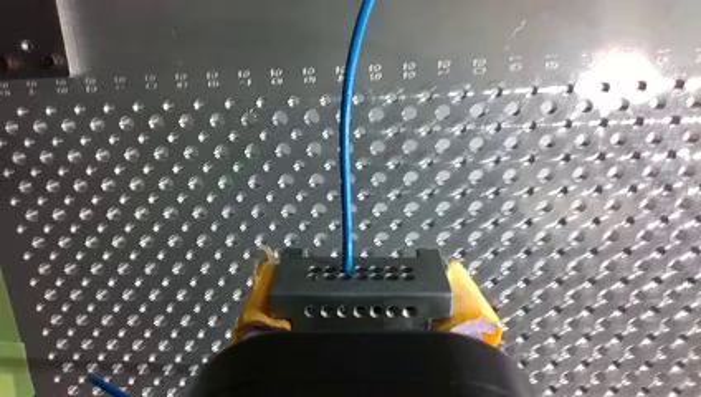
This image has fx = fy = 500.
How far off is the point at (486,265) from whoever took this picture (centimetres)?
32.0 cm
How far do you reckon the point at (457,138) is from the point at (230,278) (centimetres)?
17.7 cm
How far away does the point at (680,344) sit from the point where this was shot (centimetres)?
32.2 cm
Which is more close to camera, the point at (275,311) or the point at (109,93)?
The point at (275,311)
So is the point at (457,138) further from the camera than 20 cm, would you say? Reply YES or NO.
YES
camera to the point at (230,278) distance pls
Give it in centimetres.
34.1 cm
What's the distance to the point at (309,196) from the camera position (centimetres)?
31.9 cm
